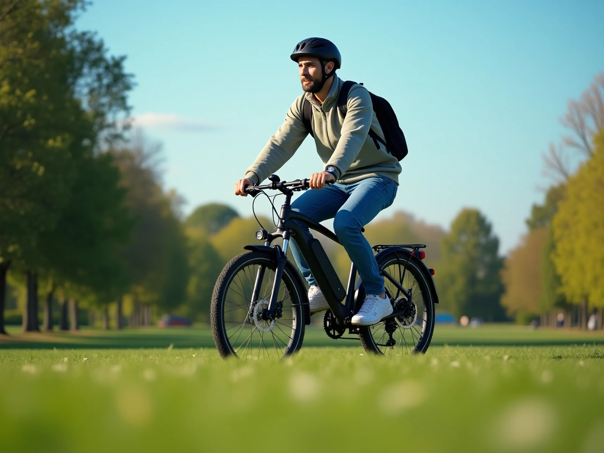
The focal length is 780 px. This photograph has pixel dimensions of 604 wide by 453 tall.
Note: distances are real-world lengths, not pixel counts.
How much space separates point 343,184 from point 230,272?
163cm

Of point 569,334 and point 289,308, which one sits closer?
point 289,308

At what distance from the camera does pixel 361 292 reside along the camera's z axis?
669 cm

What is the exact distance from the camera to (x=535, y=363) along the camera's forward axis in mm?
5177

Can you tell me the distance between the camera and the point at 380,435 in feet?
7.79

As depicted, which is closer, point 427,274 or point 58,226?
point 427,274

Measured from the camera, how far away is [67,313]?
45.8m

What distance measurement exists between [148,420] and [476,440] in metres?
1.07

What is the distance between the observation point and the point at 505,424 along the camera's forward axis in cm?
244

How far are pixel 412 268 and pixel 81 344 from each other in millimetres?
17763

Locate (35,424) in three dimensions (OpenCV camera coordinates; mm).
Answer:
(-891, 663, 2592)

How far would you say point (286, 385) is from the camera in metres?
3.34

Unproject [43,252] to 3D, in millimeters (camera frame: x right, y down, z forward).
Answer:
(-9814, 981, 29458)

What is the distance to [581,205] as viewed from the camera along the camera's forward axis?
40.9 m

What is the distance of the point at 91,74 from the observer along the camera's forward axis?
32874 millimetres

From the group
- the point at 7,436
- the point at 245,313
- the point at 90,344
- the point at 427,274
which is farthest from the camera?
the point at 90,344

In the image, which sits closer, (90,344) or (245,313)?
(245,313)

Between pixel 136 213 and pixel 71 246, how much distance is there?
1706cm

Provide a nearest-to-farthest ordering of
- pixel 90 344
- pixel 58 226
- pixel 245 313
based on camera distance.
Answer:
pixel 245 313
pixel 90 344
pixel 58 226

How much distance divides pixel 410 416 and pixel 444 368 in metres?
1.85

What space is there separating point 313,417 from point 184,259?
61.2 metres

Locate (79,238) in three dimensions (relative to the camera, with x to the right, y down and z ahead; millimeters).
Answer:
(-8746, 461, 30579)

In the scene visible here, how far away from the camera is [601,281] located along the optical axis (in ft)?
130
